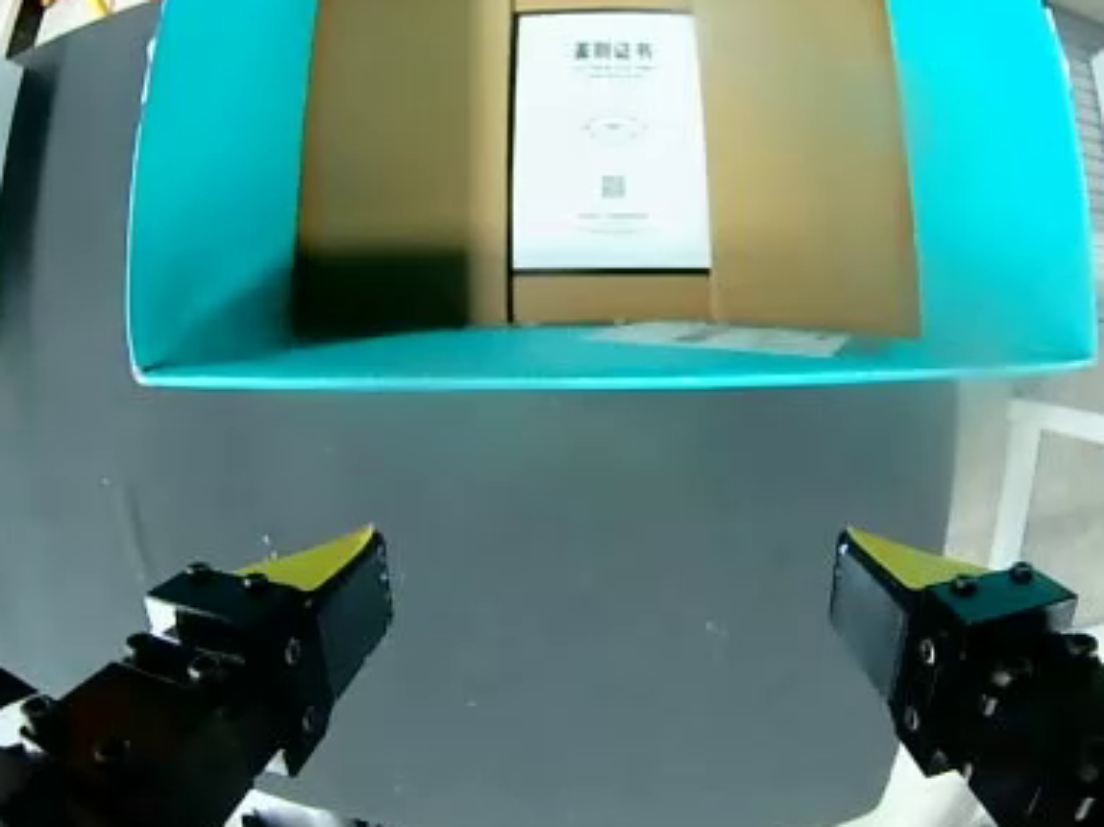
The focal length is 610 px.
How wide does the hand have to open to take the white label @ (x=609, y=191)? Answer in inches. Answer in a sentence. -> I'd say 4.4 inches.
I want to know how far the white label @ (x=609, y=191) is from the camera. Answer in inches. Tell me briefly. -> Roughly 13.6 inches.
